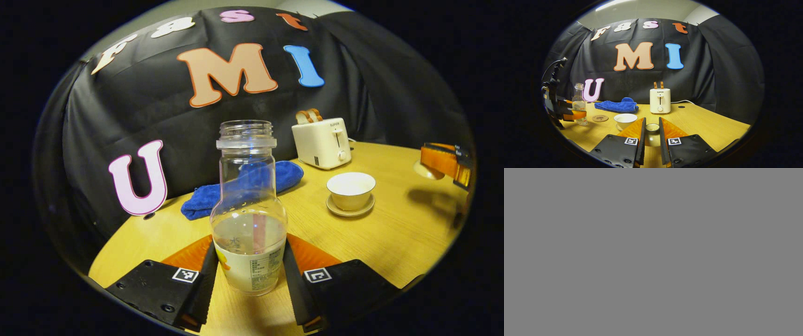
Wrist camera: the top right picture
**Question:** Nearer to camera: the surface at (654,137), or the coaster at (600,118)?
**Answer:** the surface at (654,137)

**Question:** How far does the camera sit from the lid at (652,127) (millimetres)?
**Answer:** approximately 112 millimetres

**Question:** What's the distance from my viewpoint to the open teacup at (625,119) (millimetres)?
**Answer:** approximately 248 millimetres

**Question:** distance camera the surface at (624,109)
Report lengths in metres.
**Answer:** approximately 0.41 metres

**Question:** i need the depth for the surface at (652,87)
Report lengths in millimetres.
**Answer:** approximately 697 millimetres

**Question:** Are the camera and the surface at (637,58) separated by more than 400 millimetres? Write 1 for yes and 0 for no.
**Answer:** 1

